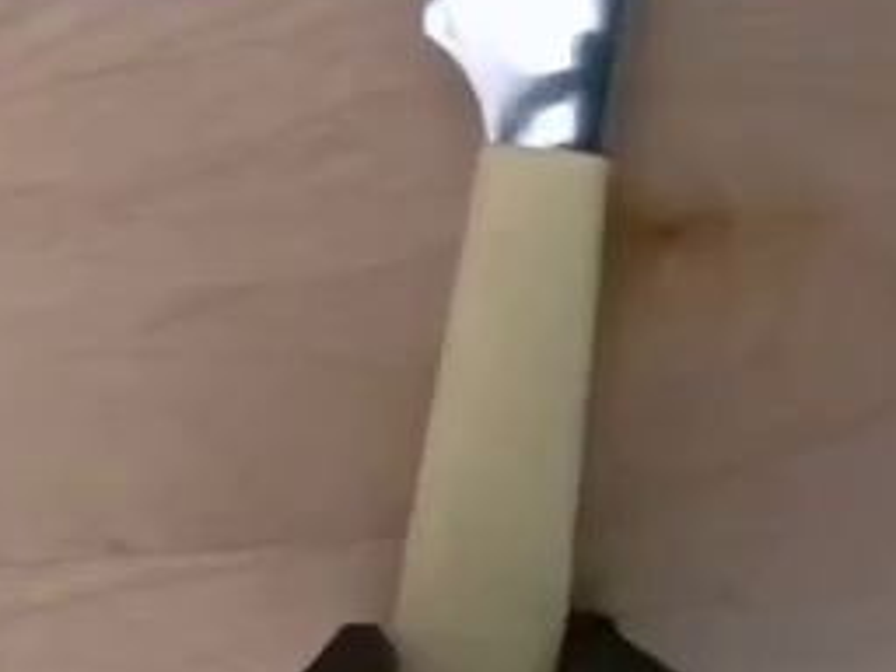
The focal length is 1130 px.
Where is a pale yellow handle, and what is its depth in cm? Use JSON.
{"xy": [477, 621], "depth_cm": 9.3}
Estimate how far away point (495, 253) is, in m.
0.08
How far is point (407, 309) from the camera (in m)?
0.09
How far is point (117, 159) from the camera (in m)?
0.09
